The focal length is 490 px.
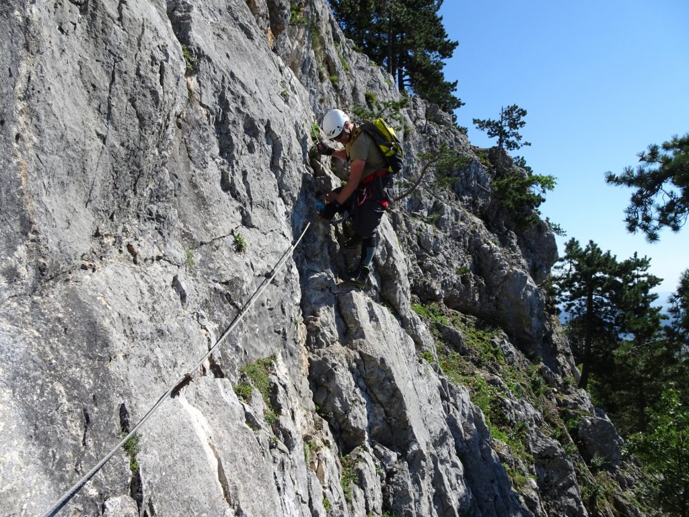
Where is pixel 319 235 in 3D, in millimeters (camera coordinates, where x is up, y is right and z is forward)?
(403, -452, 8781)

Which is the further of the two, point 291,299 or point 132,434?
point 291,299

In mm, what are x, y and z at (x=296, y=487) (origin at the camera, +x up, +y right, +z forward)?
(-2713, -570, 5809)

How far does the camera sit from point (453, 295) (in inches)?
744

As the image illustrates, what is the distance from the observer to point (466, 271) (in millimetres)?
19688

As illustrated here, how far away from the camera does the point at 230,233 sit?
6.50m

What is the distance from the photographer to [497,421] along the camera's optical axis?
14.7 metres

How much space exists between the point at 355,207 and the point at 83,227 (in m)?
5.07

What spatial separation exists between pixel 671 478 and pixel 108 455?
64.0 ft

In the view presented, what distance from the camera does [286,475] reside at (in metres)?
5.65

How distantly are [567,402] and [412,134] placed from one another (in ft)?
41.7

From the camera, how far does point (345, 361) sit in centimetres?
810

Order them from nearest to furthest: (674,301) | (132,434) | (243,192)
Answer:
(132,434), (243,192), (674,301)

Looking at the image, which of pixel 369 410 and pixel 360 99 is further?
pixel 360 99

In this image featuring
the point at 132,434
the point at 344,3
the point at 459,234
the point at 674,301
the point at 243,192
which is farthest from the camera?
the point at 344,3

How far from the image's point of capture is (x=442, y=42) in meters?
31.0

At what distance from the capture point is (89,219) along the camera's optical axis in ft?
14.7

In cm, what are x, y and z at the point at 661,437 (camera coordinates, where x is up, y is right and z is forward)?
(-628, 1110, 1717)

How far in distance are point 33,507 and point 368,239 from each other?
6872 millimetres

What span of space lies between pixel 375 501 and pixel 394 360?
2.44 m

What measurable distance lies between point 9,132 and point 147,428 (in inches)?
101

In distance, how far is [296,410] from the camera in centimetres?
666

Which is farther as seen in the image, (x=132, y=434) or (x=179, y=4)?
(x=179, y=4)
